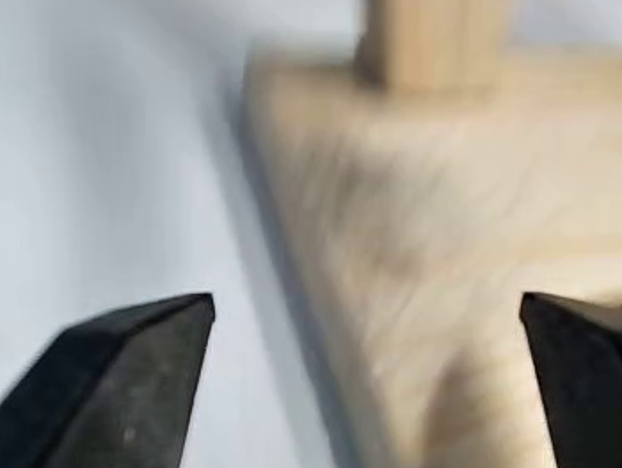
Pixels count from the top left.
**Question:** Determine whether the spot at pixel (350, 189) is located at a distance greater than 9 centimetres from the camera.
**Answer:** yes

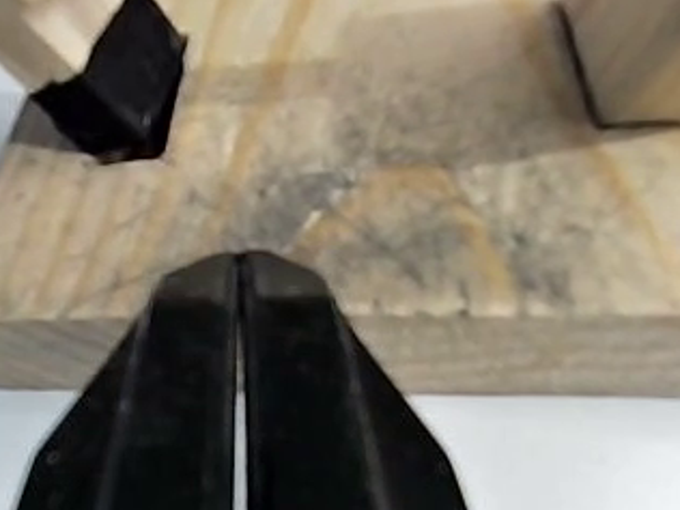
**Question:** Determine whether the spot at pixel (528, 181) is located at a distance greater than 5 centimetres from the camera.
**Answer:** yes

